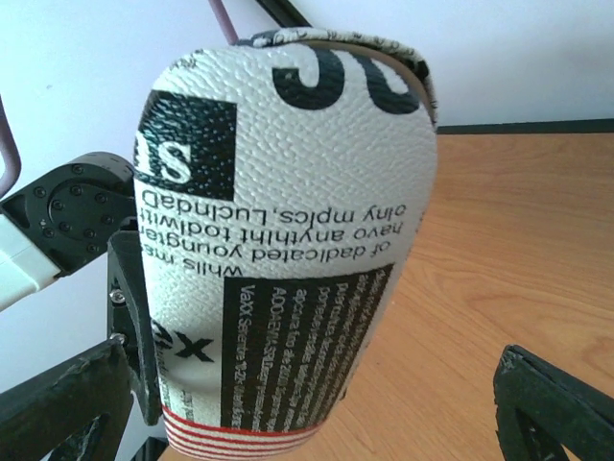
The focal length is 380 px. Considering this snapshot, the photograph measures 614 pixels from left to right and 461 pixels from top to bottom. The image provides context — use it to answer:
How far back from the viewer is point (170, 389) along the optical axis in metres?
0.104

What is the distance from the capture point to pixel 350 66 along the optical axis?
0.203 feet

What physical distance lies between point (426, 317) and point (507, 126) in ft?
0.934

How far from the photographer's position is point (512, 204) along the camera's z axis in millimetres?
391

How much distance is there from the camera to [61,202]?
21.7cm

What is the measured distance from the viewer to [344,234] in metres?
0.073

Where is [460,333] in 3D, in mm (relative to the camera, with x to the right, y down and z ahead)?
(143, 97, 347)

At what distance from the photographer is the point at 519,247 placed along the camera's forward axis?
0.355 metres

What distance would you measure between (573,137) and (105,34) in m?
0.608

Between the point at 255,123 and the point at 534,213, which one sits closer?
the point at 255,123

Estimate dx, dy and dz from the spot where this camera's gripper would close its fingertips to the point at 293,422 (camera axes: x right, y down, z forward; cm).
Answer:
(-0.6, 2.9, 2.3)

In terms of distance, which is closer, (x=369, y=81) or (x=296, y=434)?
(x=369, y=81)

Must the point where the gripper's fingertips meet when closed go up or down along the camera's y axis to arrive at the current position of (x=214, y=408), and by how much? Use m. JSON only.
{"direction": "down", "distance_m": 0.019}

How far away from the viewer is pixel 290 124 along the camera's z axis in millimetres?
61

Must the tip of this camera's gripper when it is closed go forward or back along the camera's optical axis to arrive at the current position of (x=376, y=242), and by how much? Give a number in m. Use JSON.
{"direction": "back", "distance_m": 0.019}

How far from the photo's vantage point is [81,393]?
0.251ft

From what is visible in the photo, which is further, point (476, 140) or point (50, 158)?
point (50, 158)

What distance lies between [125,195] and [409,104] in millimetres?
208

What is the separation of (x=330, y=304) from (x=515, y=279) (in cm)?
31.7

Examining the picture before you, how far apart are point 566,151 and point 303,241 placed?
41.5 centimetres

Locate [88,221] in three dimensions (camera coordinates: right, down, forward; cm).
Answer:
(-13.0, -0.4, 22.3)

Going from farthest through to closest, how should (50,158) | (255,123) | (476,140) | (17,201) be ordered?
(50,158)
(476,140)
(17,201)
(255,123)

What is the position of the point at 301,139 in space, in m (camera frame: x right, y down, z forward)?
(-0.001, -0.015, 0.062)

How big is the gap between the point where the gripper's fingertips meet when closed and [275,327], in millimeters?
16

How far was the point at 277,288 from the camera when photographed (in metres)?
0.078

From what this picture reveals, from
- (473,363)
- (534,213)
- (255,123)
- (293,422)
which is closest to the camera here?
(255,123)

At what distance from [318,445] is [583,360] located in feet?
0.850
